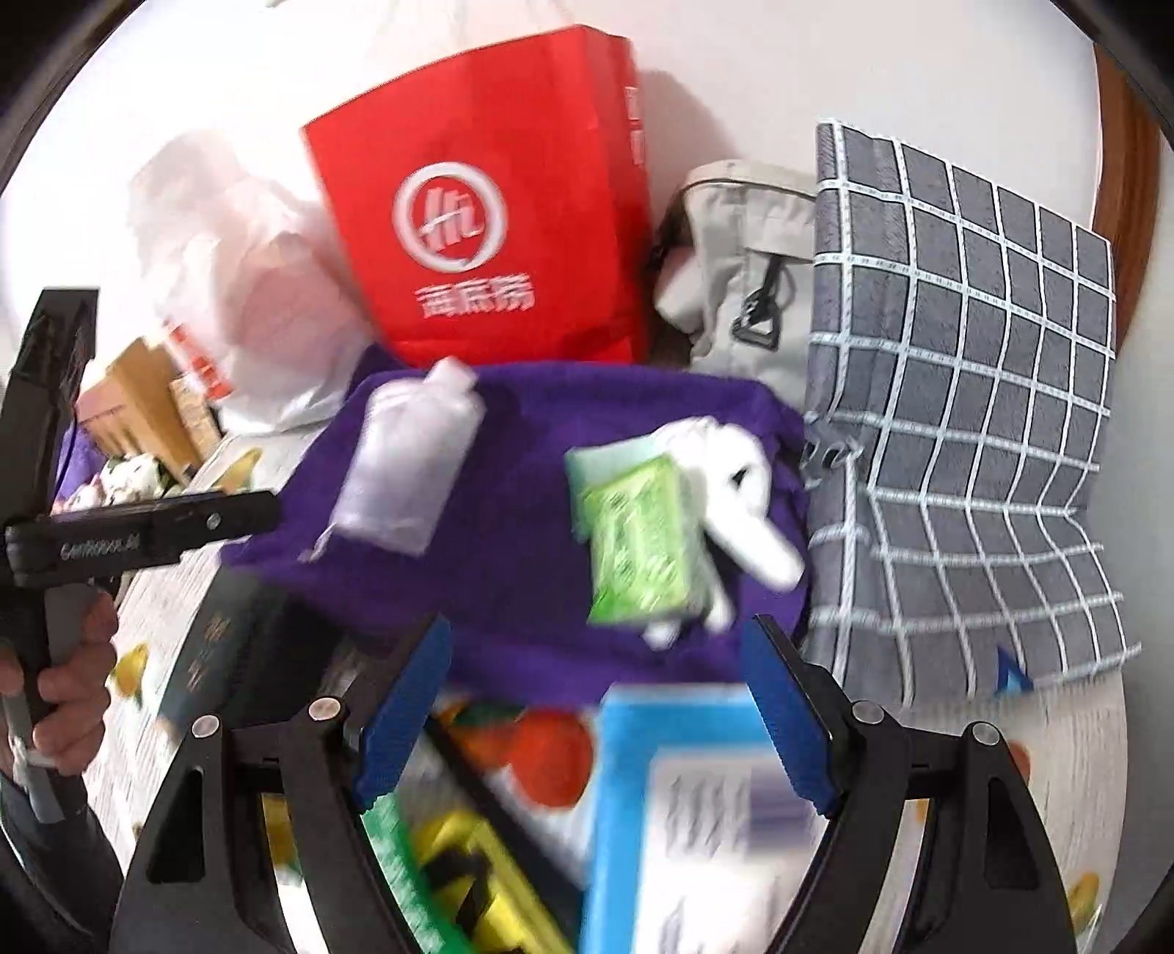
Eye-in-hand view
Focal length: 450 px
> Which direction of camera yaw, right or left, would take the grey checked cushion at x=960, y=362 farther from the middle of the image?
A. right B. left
B
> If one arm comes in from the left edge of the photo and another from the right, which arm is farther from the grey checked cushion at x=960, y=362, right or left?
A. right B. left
B
